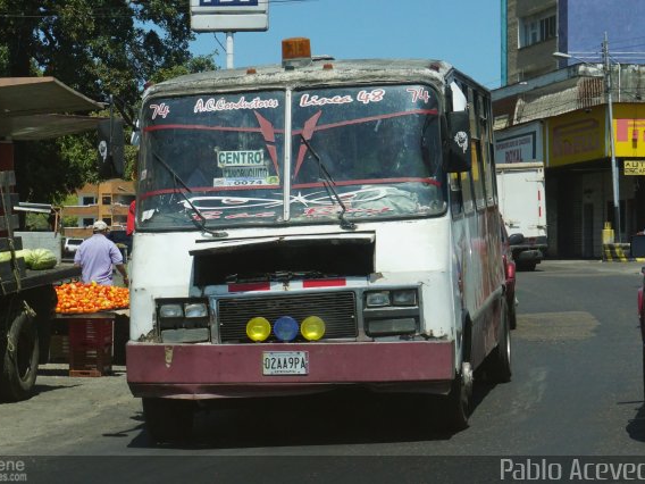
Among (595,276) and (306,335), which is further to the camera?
(595,276)

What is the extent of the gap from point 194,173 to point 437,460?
276 centimetres

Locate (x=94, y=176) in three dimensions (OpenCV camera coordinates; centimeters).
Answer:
(-643, -184, 3400)

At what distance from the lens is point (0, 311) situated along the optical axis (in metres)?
11.5

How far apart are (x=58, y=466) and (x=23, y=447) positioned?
111 cm

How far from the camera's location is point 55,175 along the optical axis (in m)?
35.1

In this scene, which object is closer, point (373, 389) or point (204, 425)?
point (373, 389)

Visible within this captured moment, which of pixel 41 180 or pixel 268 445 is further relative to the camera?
pixel 41 180

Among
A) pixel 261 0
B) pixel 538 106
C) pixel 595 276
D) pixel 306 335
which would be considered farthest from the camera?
pixel 538 106

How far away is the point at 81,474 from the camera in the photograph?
25.0ft

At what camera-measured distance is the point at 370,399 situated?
35.6ft

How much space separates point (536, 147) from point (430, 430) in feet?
143

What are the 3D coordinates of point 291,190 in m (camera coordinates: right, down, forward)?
(-0.22, -0.37, 8.64)

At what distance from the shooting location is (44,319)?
12572mm

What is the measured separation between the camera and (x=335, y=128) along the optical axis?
8.69 m

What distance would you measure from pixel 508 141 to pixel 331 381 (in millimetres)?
47831

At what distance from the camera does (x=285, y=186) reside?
865cm

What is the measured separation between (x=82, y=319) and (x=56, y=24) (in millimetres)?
20727

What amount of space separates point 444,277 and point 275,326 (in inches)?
47.2

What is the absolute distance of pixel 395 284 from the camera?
26.8 ft

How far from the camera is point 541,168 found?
123 ft

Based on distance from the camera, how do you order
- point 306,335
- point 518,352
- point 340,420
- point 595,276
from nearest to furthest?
1. point 306,335
2. point 340,420
3. point 518,352
4. point 595,276

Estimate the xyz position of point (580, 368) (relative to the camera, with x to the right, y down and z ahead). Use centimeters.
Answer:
(274, 134, 1283)
